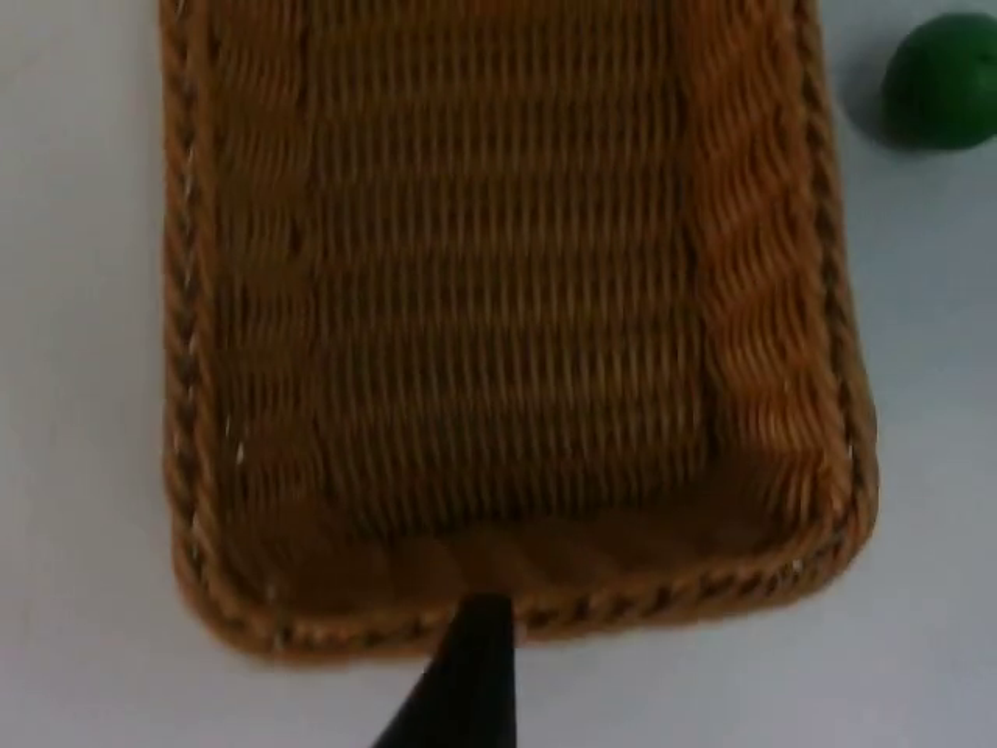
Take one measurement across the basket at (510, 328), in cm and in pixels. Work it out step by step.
Real size ≈ 19.0 cm
Opposite edges: (167, 331), (852, 323)
Size in the image = √((852 - 167)² + (331 - 323)²) = 685 px
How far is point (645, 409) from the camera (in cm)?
31.7
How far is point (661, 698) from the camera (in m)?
0.32
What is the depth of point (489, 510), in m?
0.31
